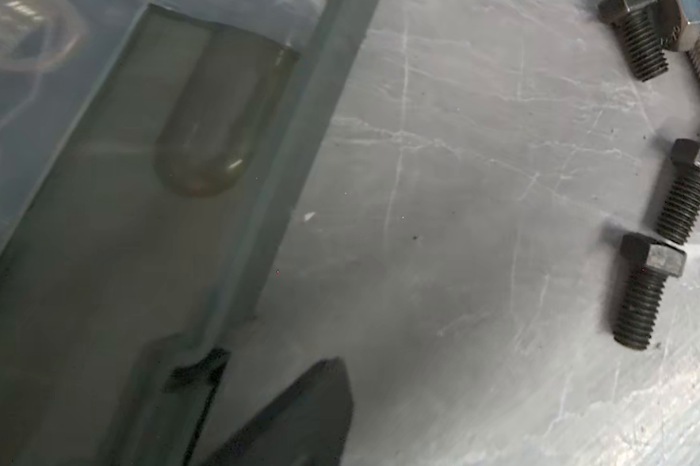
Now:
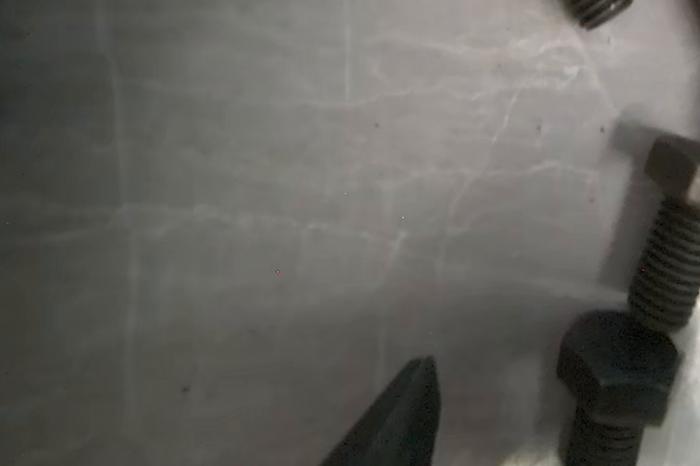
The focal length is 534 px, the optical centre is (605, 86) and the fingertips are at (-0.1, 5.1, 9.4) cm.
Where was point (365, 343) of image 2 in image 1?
[511, 231]
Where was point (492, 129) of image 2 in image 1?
[588, 126]
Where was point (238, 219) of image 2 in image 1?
[455, 149]
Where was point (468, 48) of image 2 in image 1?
[580, 82]
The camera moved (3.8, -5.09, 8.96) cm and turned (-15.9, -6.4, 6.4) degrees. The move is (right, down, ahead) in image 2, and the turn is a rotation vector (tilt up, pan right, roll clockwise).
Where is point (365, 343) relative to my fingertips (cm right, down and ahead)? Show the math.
Same point in image 1: (511, 231)
Lens distortion: small
Corrected for the turn = (511, 231) rotated by (15.9, 6.4, -6.4) degrees = (582, 85)
Parallax in y = 85 - 343 = -258 px
Pixels from centre = 85 - 86 = -1 px
Depth = (focal length * move down - pixels from centre * move ahead) / parallax = (534 * (-5.09) - (-1) * 8.96) / (-258) = (-2718.06 - (-8.96)) / (-258) = -2709.1 / (-258) = 10.5 cm
Right of the camera: about -4.7 cm
Down from the camera: about 4.7 cm
Offset = (right, down, depth) - fingertips = (-4.7, 4.7, 10.5) - (-0.1, 5.1, 9.4) = (-4.6, -0.4, 1.1) cm
Between the fingers? maybe
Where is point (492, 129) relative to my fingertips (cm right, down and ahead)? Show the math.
Same point in image 1: (588, 126)
Lens distortion: small
Corrected for the turn = (588, 126) rotated by (15.9, 6.4, -6.4) degrees = (644, -25)
Parallax in y = -25 - 129 = -154 px
Pixels from centre = -25 - 86 = -111 px
Depth = (focal length * move down - pixels from centre * move ahead) / parallax = (534 * (-5.09) - (-111) * 8.96) / (-154) = (-2718.06 - (-994.56)) / (-154) = -1723.5 / (-154) = 11.2 cm
Right of the camera = (x - centre x) * depth / focal length = (492 - 605) * 11.2 / 534 = -2.4 cm
Down from the camera = (y - centre y) * depth / focal length = (129 - 86) * 11.2 / 534 = 0.9 cm
Offset = (right, down, depth) - fingertips = (-2.4, 0.9, 11.2) - (-0.1, 5.1, 9.4) = (-2.3, -4.2, 1.8) cm
Between the fingers? no
